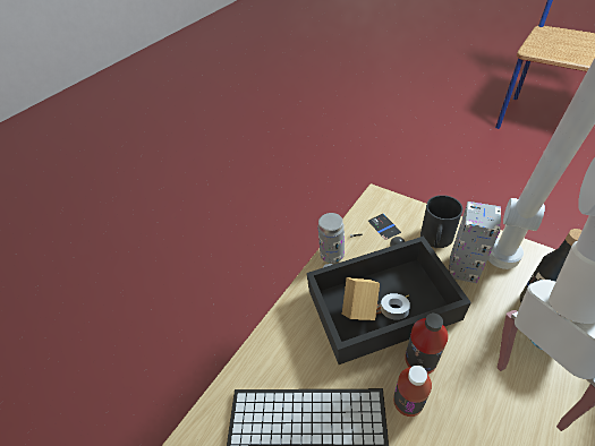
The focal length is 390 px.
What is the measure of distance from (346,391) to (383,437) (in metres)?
0.107

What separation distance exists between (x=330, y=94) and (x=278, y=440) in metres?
2.529

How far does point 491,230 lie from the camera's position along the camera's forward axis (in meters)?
0.782

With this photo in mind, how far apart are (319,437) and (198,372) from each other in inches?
36.34

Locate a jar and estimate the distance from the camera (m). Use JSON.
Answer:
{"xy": [331, 238], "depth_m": 0.918}

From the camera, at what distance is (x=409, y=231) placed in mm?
1045

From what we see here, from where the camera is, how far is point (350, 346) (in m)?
0.768

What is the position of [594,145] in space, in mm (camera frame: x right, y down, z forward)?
(1709, -447, 2192)

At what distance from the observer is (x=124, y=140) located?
267.0 cm

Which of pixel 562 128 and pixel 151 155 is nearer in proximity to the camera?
pixel 562 128

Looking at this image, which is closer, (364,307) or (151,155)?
(364,307)

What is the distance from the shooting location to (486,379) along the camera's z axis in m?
0.761

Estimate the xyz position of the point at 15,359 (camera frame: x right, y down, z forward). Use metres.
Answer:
(-1.163, 0.565, 1.628)

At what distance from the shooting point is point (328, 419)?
72.6 cm

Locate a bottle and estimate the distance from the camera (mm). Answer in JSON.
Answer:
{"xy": [411, 391], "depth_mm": 658}

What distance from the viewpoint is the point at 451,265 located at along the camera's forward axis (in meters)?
0.897

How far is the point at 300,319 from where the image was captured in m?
0.896

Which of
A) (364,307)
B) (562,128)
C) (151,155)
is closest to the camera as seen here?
(562,128)

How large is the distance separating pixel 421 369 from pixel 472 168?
178.1 cm
